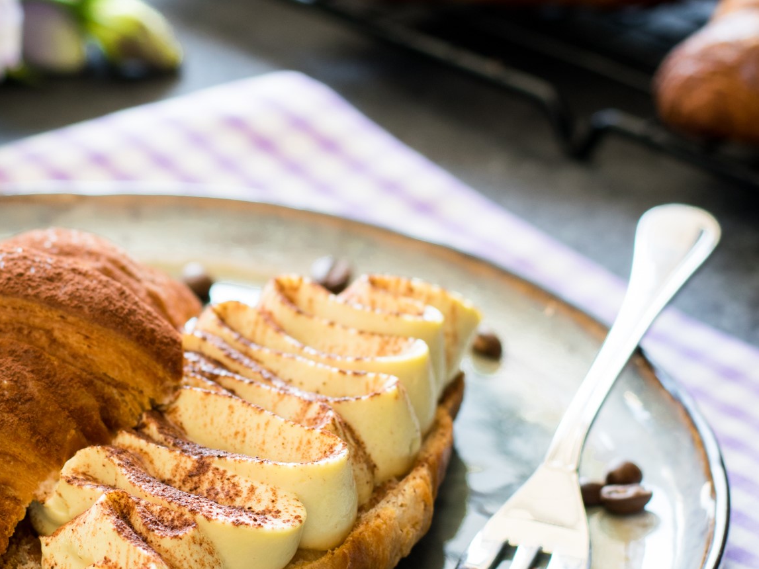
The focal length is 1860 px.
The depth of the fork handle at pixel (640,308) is 40 centimeters.
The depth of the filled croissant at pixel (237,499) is 34 centimeters.
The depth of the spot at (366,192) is 53 centimeters.
